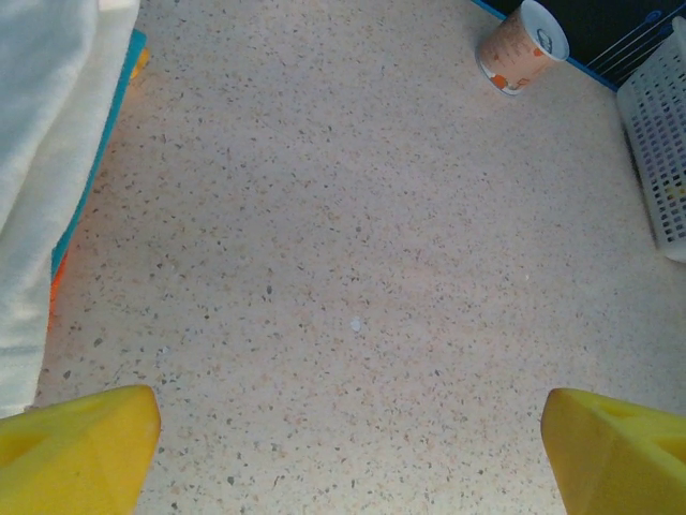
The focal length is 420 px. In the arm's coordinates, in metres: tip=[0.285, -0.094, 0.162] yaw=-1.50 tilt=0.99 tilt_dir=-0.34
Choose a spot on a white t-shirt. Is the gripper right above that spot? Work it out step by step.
White t-shirt: pixel (43, 161)
Where the gripper would land: (197, 421)
Offset right in the image ≈ -0.085 m
Offset up in the image ≈ 0.089 m
Image right, in the arm's axes = (cos(yaw), sin(yaw)) = (cos(-1.50), sin(-1.50)) = (0.071, -0.997)
Image up, in the arm's axes = (-sin(yaw), cos(yaw)) = (0.997, 0.071)
Move = offset right * image right + offset up * image up = -0.085 * (0.071, -0.997) + 0.089 * (0.997, 0.071) = (0.083, 0.091) m
New position = tip + move = (0.285, -0.094) + (0.083, 0.091) = (0.368, -0.003) m
Distance to move = sqrt(0.083^2 + 0.091^2) = 0.123 m
Lined up (within 0.02 m)? 0.123 >= 0.02, so no
